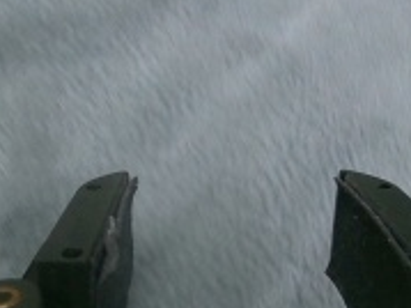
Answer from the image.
Distance (the surface at <402, 274>, the towel at <340, 77>): 13 centimetres
range to the towel at <340, 77>: 19 centimetres
the surface at <175, 31> distance from lens: 17 centimetres
the surface at <134, 152> depth: 14 centimetres
camera-to-surface at <178, 269> distance: 12 centimetres
closer to viewer the surface at <292, 233> vs the surface at <402, 274>: the surface at <402, 274>
nearer the camera, the surface at <72, 102> or the surface at <409, 290>: the surface at <409, 290>
